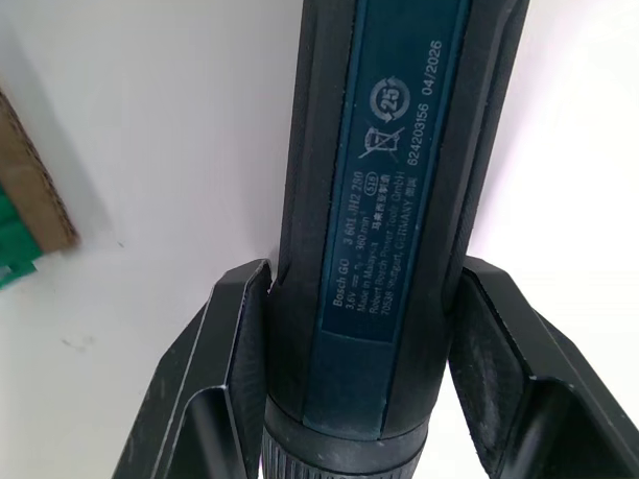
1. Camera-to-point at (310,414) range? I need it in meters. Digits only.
0.081
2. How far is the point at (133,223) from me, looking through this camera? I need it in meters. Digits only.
0.117
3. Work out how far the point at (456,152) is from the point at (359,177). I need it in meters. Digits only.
0.016
